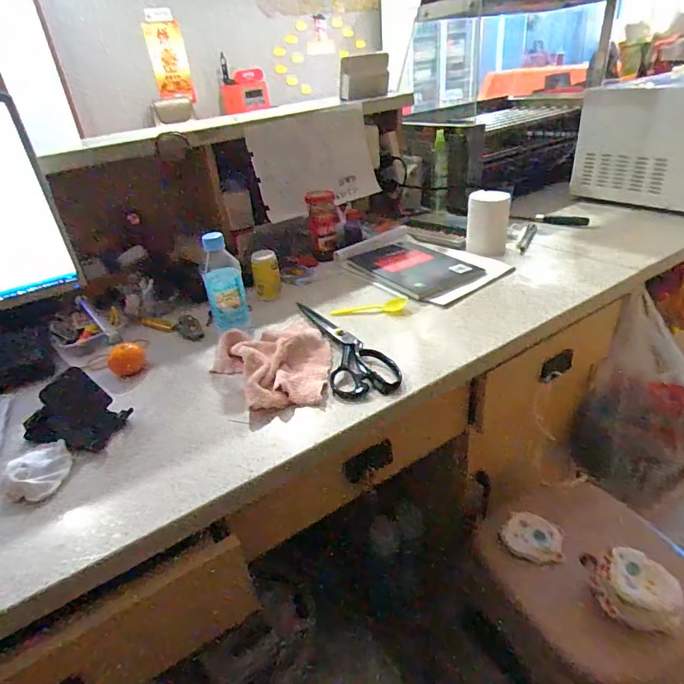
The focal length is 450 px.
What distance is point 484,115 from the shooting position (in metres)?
1.498

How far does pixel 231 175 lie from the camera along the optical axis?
36.90 inches

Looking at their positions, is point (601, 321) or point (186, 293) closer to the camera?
point (601, 321)

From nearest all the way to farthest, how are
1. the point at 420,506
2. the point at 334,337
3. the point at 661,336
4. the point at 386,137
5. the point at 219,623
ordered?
the point at 219,623
the point at 334,337
the point at 420,506
the point at 661,336
the point at 386,137

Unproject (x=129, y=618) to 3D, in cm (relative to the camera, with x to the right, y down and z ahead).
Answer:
(-21.9, 28.4, 46.2)

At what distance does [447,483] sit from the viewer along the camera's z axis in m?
0.802

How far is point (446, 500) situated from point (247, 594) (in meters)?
0.389

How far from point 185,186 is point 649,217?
1009 millimetres

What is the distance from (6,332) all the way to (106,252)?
0.741 ft

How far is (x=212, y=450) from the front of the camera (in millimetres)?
529

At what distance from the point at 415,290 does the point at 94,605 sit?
631 millimetres

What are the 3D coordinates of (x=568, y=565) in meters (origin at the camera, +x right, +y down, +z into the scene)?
(0.353, 0.348, 0.725)

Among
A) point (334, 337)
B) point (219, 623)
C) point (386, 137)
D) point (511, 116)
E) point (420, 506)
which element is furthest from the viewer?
point (511, 116)

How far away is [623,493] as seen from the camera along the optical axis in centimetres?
93.7

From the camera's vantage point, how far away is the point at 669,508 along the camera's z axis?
4.139 ft

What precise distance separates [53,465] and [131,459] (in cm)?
8.6

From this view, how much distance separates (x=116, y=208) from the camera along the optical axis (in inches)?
31.11

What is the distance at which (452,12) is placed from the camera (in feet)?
3.296

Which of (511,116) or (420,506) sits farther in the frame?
(511,116)

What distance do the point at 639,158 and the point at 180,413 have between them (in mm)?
1126

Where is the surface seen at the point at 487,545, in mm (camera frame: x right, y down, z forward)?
(245, 344, 780)

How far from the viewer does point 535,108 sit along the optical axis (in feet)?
4.808

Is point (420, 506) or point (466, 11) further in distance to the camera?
point (466, 11)
